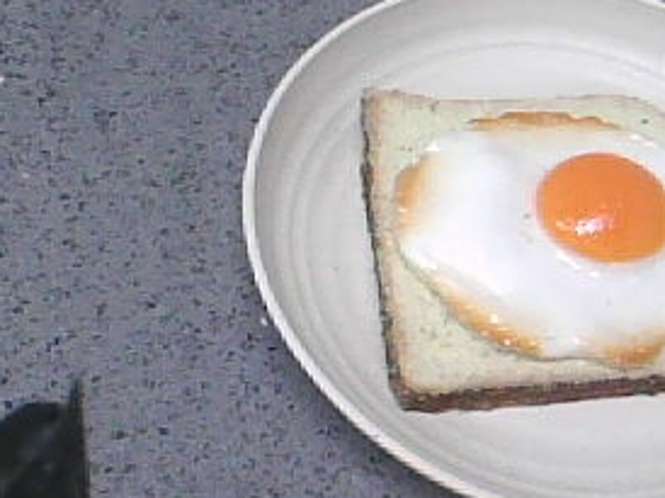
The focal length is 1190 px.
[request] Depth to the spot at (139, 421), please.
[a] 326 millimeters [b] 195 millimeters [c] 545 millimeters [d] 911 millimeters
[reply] [a] 326 millimeters
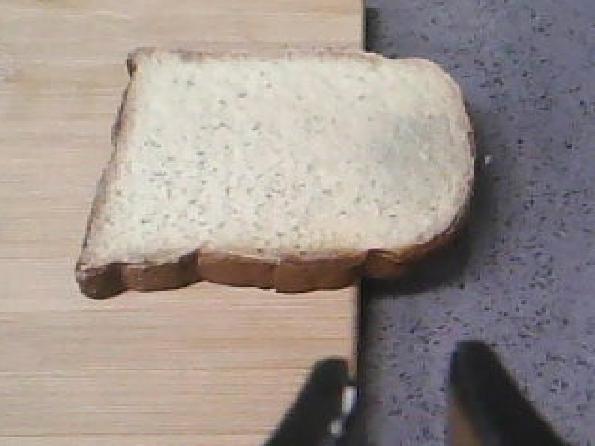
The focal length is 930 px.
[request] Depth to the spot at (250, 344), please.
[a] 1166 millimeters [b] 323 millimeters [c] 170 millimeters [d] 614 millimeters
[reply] [b] 323 millimeters
